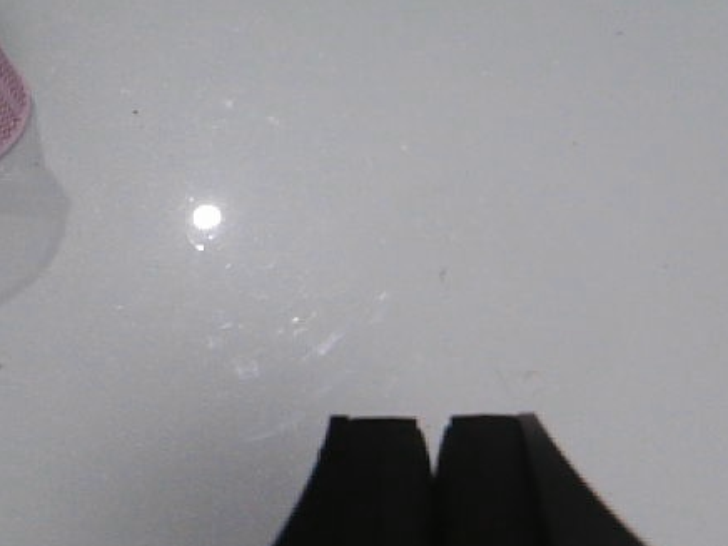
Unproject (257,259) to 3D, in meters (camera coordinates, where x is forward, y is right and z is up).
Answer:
(0.395, -0.050, 0.006)

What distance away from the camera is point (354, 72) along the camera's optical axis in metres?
0.448

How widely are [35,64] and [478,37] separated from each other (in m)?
0.239

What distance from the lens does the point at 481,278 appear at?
0.388 metres

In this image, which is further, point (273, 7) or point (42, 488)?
point (273, 7)

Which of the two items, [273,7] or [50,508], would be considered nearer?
[50,508]

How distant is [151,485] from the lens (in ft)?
1.141

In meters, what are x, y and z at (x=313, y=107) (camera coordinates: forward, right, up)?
(0.437, -0.027, 0.088)

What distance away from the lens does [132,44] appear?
0.459 m

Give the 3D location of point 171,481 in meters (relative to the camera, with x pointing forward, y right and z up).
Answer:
(0.348, -0.079, -0.086)

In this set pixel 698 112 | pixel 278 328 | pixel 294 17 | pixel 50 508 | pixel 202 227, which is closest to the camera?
pixel 50 508

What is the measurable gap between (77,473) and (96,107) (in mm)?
191

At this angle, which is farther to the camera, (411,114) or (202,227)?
(411,114)

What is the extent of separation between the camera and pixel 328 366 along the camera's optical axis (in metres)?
0.369

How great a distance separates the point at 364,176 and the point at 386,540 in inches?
13.25

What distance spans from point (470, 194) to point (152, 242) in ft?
0.511

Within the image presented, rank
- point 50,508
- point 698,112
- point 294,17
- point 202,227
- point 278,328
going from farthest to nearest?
point 294,17, point 698,112, point 202,227, point 278,328, point 50,508

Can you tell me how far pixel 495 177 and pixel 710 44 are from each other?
15.7cm

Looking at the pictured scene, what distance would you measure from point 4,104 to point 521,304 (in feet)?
0.882

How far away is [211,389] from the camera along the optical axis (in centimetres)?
36.6

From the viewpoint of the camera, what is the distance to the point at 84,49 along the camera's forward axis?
457 millimetres

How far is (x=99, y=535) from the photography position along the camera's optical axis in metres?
0.339

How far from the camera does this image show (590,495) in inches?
3.70
